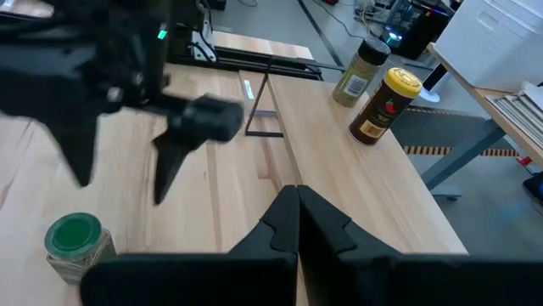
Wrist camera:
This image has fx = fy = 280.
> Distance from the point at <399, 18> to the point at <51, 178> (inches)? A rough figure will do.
Approx. 151in.
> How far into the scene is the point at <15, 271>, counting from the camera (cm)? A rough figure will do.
Approx. 32cm.
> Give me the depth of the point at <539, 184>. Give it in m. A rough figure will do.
Approx. 2.23m.
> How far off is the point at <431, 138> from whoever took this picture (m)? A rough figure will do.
Approx. 2.34m.
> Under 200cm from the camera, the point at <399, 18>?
No.
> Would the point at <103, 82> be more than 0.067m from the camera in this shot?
Yes.
